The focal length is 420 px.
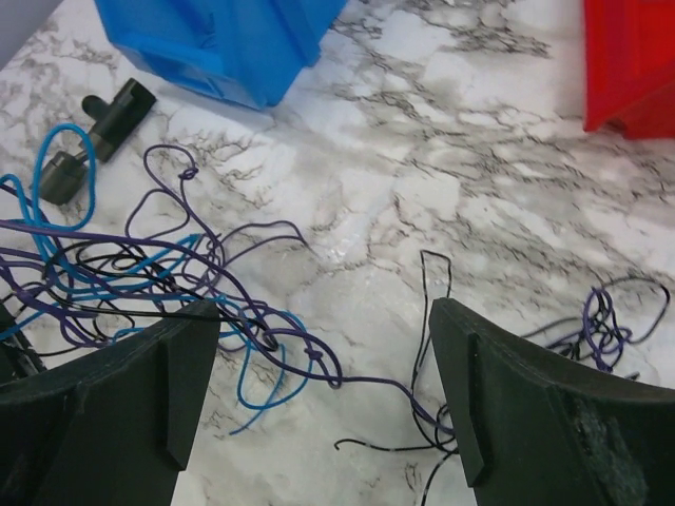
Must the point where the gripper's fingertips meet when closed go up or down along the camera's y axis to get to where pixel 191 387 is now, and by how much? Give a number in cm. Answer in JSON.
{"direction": "down", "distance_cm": 2.0}

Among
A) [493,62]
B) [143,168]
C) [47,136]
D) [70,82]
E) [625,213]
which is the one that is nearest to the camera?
[625,213]

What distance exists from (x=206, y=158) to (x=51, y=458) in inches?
11.41

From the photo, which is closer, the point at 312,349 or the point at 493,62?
the point at 312,349

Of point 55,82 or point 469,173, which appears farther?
point 55,82

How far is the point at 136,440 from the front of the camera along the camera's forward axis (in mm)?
91

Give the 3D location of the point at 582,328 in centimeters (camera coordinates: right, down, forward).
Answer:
(12.0, 3.6, 20.3)

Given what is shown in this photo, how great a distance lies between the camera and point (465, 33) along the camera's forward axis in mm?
288

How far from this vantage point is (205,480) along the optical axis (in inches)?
9.38

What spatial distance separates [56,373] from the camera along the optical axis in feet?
0.27

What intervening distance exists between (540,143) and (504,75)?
5.7 cm

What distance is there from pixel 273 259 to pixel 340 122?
0.359ft

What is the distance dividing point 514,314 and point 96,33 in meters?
0.51

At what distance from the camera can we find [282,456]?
0.750 feet

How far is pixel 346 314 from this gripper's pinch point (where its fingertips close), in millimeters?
98

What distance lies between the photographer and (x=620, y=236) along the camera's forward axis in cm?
21.2

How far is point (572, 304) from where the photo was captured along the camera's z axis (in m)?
0.21

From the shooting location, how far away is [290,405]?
0.778ft

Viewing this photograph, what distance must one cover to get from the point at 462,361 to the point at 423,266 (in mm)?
125

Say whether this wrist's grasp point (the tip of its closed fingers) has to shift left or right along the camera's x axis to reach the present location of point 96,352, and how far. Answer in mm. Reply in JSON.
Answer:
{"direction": "left", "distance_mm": 50}

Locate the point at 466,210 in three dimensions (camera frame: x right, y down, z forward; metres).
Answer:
(0.074, -0.026, 0.243)

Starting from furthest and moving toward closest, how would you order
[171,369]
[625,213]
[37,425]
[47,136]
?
[47,136], [625,213], [171,369], [37,425]

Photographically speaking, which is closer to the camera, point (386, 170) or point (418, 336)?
point (418, 336)

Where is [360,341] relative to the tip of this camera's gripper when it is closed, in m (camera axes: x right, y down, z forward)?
(0.017, 0.029, 0.088)

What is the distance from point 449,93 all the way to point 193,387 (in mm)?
242

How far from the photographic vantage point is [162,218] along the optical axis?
0.32m

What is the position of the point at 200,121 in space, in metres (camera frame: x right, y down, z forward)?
(-0.116, -0.111, 0.344)
